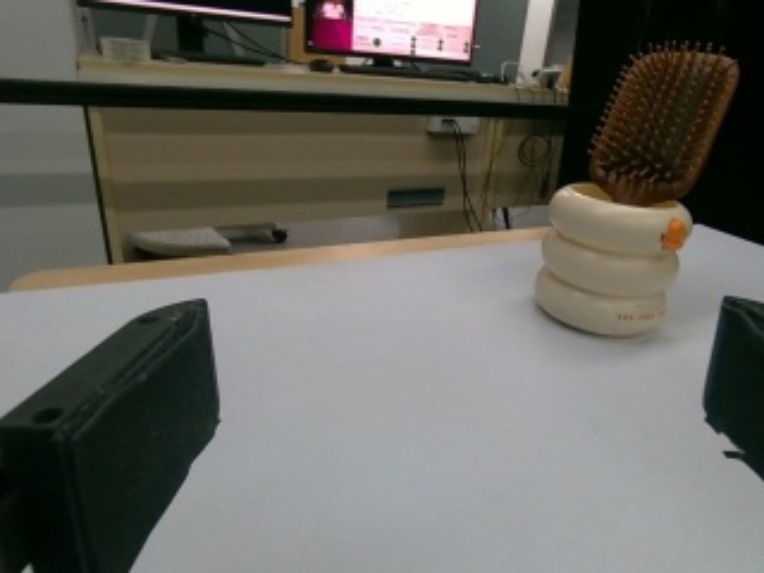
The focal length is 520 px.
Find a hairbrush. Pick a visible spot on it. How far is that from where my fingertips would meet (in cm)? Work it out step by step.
Where the fingertips would meet: at (448, 321), depth ≈ 11.4 cm
Hairbrush: at (669, 101), depth ≈ 38.2 cm
Ahead = object depth - fingertip depth = 38.2 - 11.4 = 26.8 cm
Right of the fingertips ≈ 18.7 cm
Down from the fingertips ≈ -14.5 cm
Straight-line distance = sqrt(ahead^2 + right^2 + down^2) = sqrt(26.8^2 + 18.7^2 + (-14.5)^2) = 35.8 cm
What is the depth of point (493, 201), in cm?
184.0
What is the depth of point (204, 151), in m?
1.364
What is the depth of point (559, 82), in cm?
173.7
